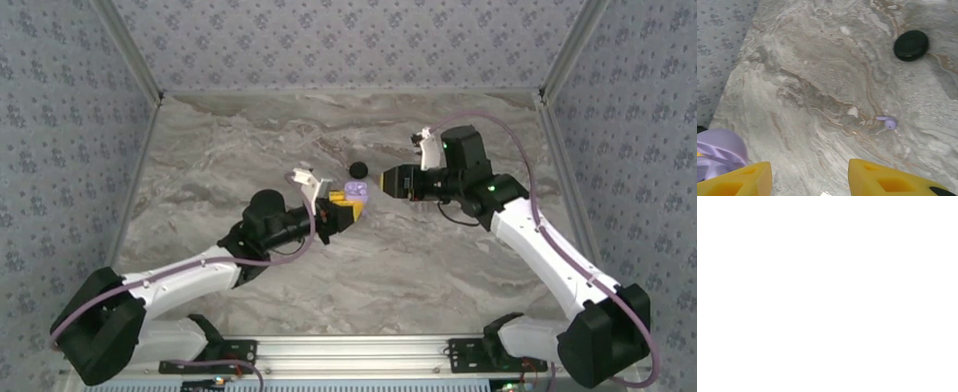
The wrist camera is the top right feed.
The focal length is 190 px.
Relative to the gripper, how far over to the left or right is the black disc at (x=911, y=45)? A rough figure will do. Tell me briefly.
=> Just about 156 millimetres right.
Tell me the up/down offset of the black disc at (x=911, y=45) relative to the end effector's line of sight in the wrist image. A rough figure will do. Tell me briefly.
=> Estimate: 28 millimetres up.
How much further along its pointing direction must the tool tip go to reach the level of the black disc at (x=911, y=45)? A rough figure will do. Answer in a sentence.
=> That'd be 215 millimetres.
